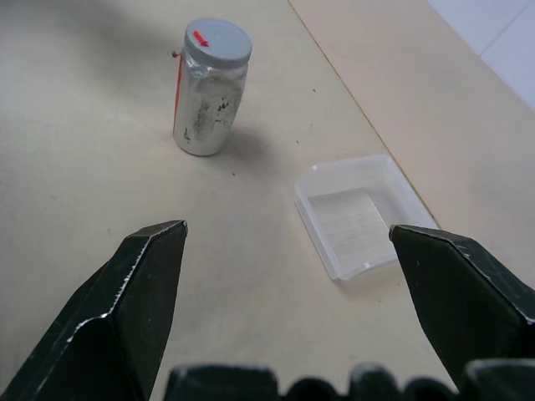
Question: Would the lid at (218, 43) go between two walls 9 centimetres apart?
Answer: yes

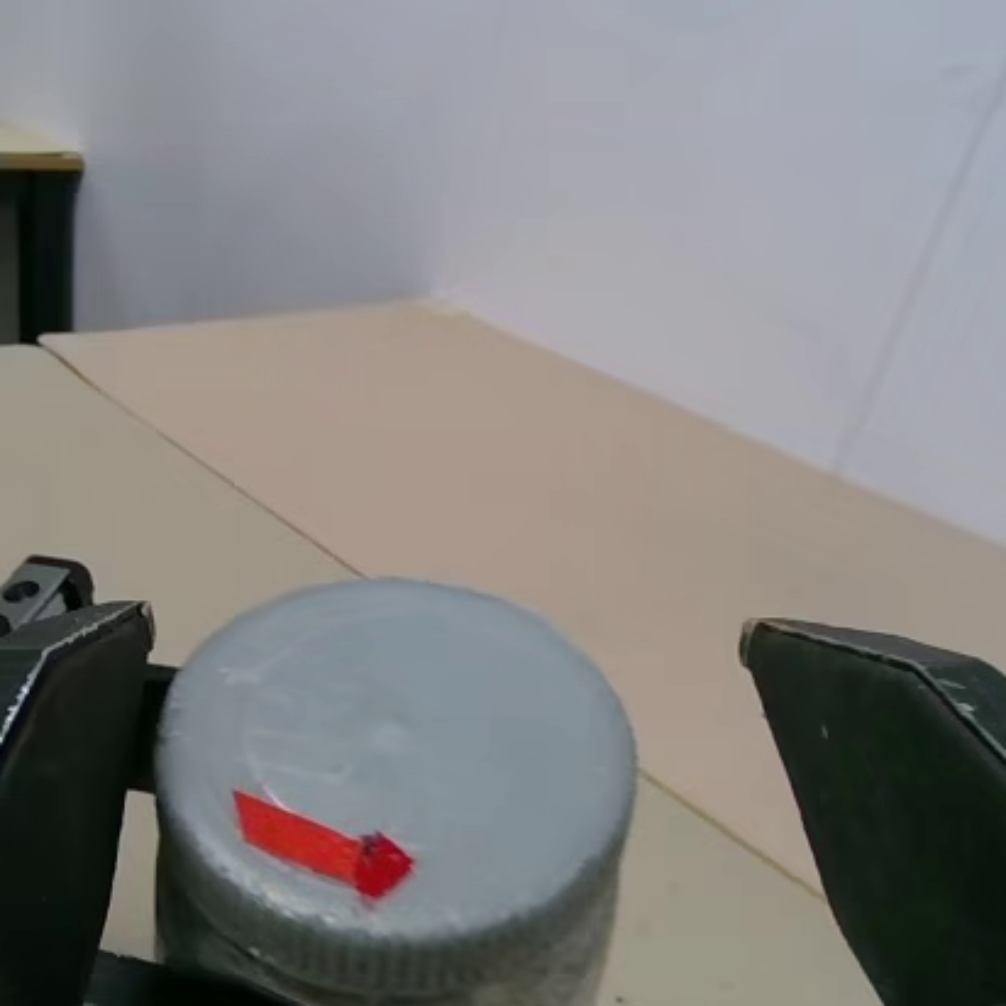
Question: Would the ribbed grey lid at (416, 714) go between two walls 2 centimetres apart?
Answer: no

